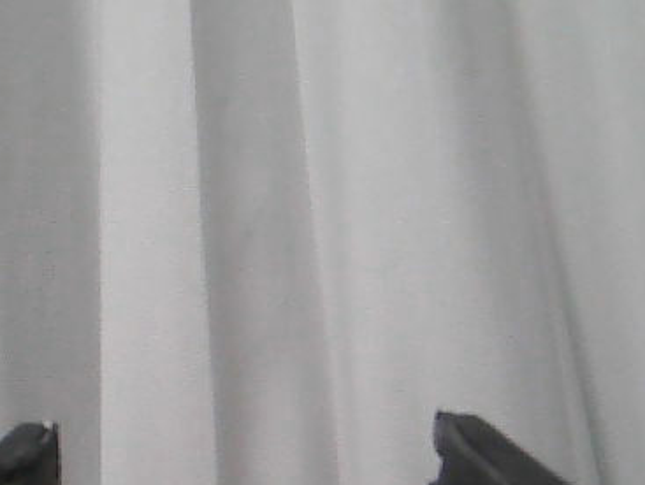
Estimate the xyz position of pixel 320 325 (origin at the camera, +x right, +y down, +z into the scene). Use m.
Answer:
(-0.001, 0.065, 0.671)

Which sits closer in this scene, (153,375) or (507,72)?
(153,375)

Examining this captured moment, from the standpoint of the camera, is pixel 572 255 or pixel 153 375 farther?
pixel 572 255

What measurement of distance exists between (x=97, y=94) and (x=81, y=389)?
8.98 inches

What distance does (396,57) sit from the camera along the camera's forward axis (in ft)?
2.18

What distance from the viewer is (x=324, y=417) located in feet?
2.18

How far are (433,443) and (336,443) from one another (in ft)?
0.24

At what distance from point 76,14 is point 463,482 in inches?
25.32

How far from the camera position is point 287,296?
2.188 ft

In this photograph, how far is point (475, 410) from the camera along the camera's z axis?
0.65 m

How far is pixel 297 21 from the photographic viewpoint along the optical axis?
0.69m

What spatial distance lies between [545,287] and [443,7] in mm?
221

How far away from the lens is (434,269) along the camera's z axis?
25.81 inches

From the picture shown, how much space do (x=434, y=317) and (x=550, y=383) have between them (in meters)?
0.10

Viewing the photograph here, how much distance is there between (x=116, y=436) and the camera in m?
0.63

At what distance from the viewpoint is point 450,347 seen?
0.65 meters

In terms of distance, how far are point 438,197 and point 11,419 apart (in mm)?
356

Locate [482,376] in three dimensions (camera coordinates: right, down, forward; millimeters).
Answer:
(117, 99, 650)

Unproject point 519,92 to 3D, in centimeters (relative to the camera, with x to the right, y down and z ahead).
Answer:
(14.9, -11.4, 68.5)

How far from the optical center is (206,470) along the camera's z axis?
627 millimetres
